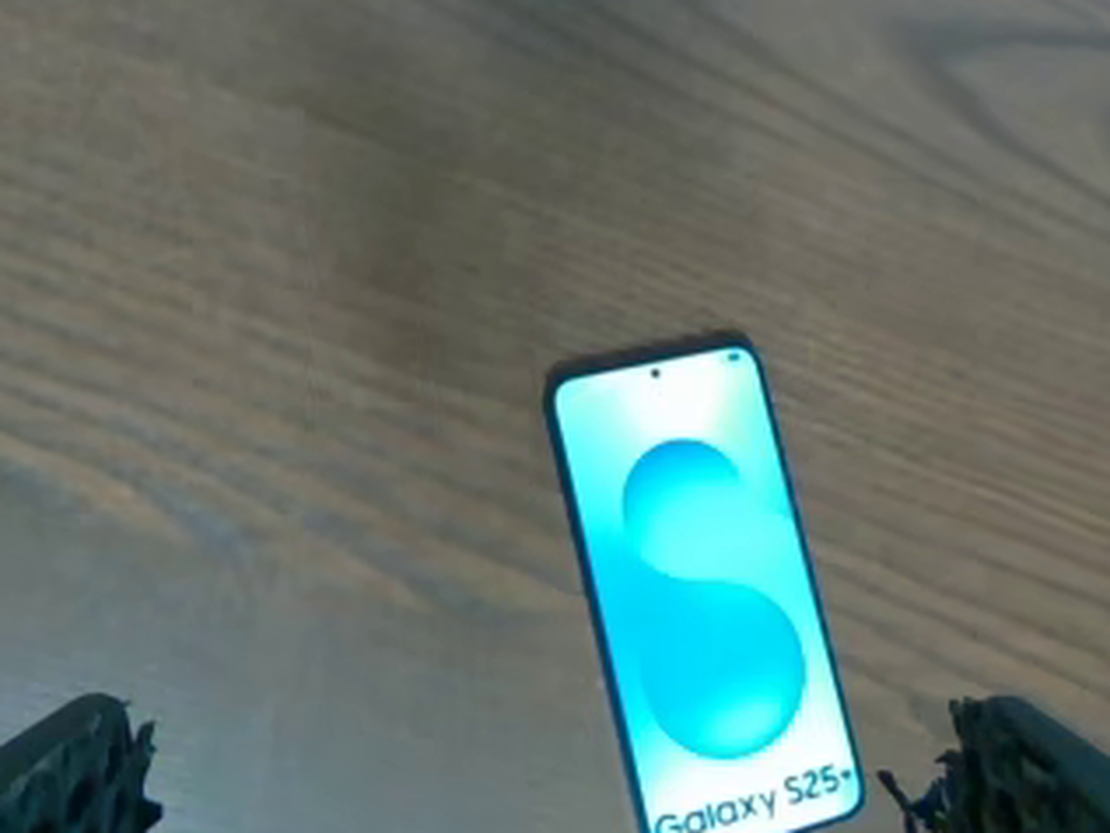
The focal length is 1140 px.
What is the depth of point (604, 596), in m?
0.357
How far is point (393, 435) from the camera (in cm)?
36.0
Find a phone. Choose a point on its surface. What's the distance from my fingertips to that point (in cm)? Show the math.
Where the fingertips would meet: at (528, 765), depth ≈ 9.5 cm
Phone: at (719, 659), depth ≈ 36.1 cm
Forward = object depth - fingertip depth = 36.1 - 9.5 = 26.6 cm
Right of the fingertips ≈ 5.8 cm
Down from the fingertips ≈ 6.1 cm
Total distance = √(forward² + right² + down²) = √(26.6² + 5.8² + 6.1²) = 27.9 cm
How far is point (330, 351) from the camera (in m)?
0.360
